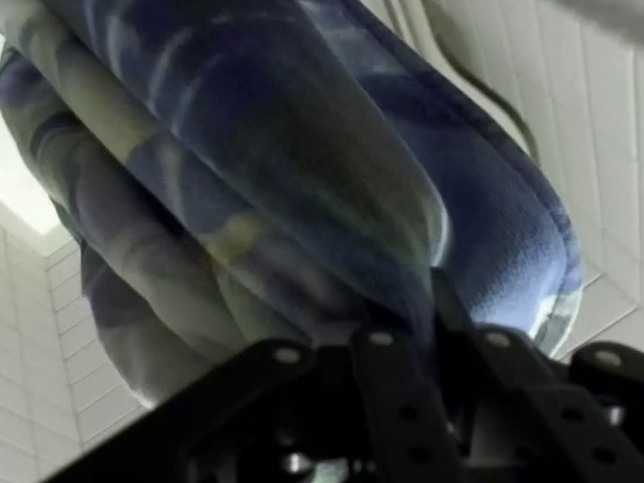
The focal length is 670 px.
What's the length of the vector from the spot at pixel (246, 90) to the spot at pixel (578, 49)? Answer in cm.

67.1 centimeters

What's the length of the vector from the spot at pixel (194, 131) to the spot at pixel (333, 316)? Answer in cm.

5.1 centimeters

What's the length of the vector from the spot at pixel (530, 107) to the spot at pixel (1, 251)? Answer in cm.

124.1 centimeters

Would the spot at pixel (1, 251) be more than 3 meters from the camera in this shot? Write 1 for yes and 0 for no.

0

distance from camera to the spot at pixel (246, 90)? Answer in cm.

14.8 centimeters

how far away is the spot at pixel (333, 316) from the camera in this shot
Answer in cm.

13.8 centimeters

